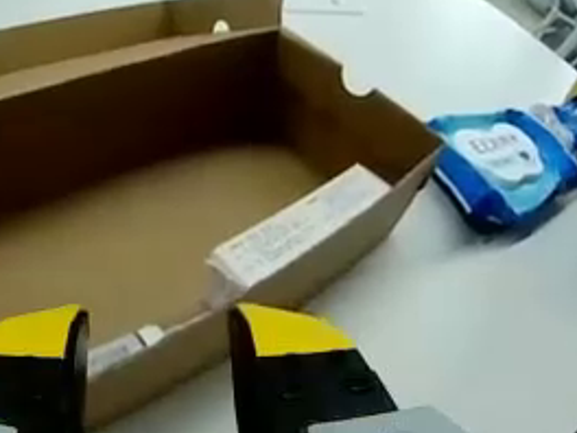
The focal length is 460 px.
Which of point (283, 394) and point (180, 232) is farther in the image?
point (180, 232)

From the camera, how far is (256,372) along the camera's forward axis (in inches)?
3.62

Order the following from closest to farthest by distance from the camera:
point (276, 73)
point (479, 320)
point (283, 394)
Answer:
point (283, 394) < point (479, 320) < point (276, 73)

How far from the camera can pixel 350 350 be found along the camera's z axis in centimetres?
10.0

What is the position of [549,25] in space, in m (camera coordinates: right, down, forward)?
(1.448, -0.860, 2.017)

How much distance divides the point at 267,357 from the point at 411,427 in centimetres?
3.6

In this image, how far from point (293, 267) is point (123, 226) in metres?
0.122

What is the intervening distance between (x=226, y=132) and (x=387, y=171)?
13.0 cm

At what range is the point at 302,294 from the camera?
0.266m

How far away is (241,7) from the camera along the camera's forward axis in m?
0.354

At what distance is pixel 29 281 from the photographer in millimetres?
231

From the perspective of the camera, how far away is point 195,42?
292mm

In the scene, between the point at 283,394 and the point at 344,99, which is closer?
the point at 283,394

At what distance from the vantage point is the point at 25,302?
22.2cm

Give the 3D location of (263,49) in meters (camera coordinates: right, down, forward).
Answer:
(-0.016, -0.122, 0.324)

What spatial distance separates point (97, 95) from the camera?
24.4 centimetres

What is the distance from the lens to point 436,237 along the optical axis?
13.86 inches

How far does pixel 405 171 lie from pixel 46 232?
23.3 cm

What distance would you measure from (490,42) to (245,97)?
0.552 metres

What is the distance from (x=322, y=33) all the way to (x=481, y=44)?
12.24 inches

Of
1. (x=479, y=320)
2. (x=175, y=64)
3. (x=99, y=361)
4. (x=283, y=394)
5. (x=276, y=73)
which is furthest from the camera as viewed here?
(x=276, y=73)

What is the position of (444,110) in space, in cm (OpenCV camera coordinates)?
(17.9, -10.7, 49.0)

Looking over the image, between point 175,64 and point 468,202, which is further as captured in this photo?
point 468,202
